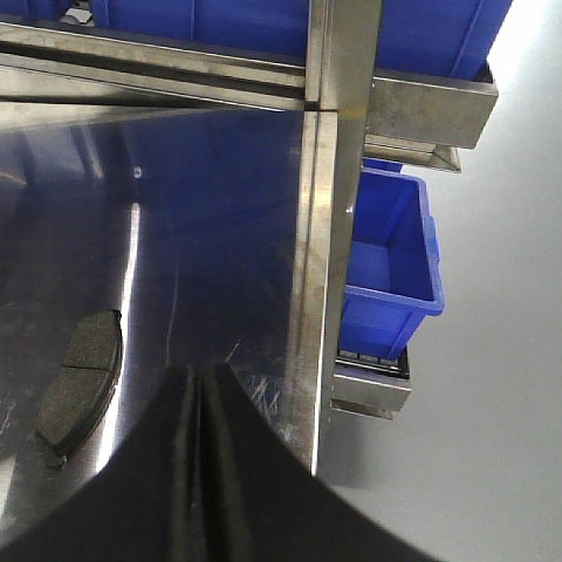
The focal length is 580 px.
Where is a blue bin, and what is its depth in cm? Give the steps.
Location: (399, 258)
Edges: (386, 357), (410, 177)
Span in the image = sqrt((410 - 386)^2 + (357 - 177)^2) = 182 px
True span ≈ 36.6 cm
Depth = focal length * true span / span in the image = 580 * 36.6 / 182 = 116.6 cm
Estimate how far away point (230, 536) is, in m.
0.066
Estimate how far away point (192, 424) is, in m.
0.097
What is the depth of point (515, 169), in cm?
171.5
